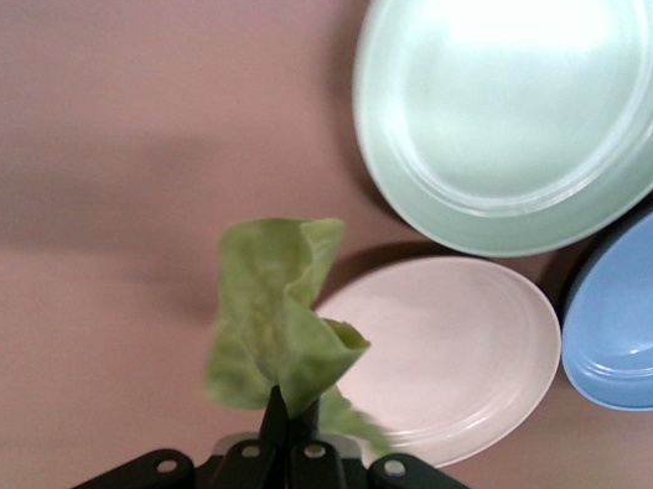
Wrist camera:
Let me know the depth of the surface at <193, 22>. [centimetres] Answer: Roughly 23.5cm
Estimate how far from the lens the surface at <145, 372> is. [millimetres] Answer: Roughly 331mm
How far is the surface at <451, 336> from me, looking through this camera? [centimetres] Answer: Roughly 34.0cm
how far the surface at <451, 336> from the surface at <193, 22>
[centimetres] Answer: Roughly 25.5cm
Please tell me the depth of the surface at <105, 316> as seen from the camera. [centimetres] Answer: Roughly 30.6cm
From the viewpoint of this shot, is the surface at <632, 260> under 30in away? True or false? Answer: True
